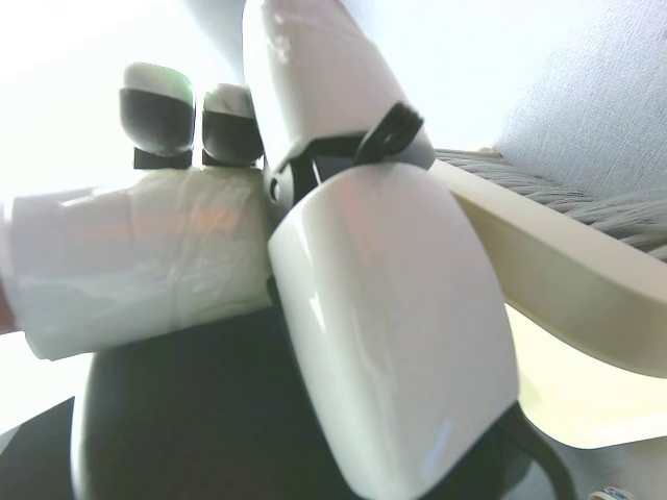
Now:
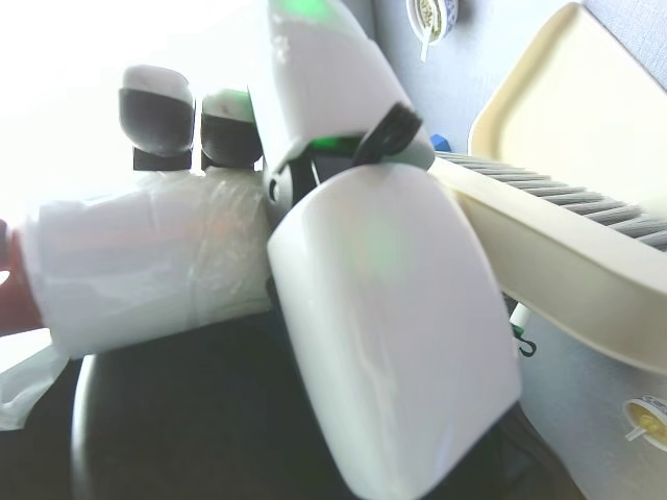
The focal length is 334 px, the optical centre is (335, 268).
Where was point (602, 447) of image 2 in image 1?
out of view
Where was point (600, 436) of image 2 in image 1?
out of view
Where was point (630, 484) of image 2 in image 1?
out of view
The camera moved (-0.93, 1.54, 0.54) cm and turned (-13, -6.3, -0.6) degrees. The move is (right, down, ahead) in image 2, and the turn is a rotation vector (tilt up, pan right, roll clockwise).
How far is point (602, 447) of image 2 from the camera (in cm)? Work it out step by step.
Same point in image 1: out of view, so can't triangulate
Depth by eye: about 35.1 cm
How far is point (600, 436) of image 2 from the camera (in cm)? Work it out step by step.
Same point in image 1: out of view, so can't triangulate
Depth by eye: about 34.5 cm
